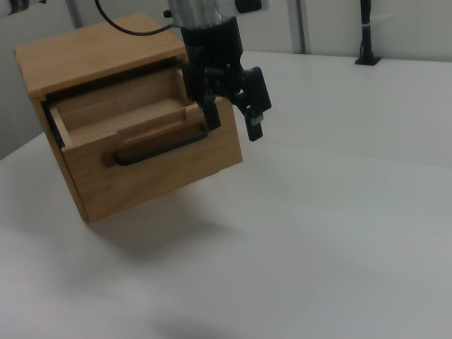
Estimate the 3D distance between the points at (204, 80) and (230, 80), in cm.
4.7
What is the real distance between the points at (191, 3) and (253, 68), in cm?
11.2
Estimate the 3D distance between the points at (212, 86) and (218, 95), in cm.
1.5
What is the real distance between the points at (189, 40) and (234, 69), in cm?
6.9
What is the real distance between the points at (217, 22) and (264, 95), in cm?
10.9
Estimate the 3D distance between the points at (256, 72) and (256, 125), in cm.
7.6
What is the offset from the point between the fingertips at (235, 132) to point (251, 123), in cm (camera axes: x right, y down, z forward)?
2.7, -0.9, -4.9
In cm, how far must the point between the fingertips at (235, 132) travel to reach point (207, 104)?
6.0
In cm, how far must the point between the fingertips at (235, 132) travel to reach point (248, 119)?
6.1
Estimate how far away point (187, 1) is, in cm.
66.7
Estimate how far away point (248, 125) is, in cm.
75.1
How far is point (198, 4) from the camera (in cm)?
66.9
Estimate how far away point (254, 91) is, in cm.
71.4
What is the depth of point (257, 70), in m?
0.71
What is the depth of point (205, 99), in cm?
79.0
